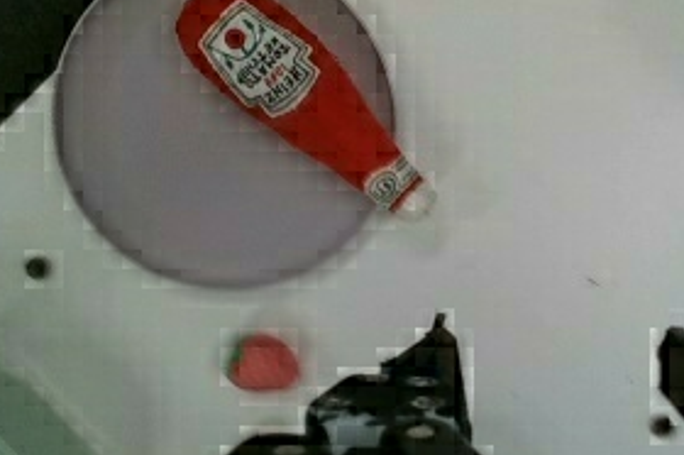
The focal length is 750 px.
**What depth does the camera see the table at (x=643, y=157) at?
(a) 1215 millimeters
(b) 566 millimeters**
b

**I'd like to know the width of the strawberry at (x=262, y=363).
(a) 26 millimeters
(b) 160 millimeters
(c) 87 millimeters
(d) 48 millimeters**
d

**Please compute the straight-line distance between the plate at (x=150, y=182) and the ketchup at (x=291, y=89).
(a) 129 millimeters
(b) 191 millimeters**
a

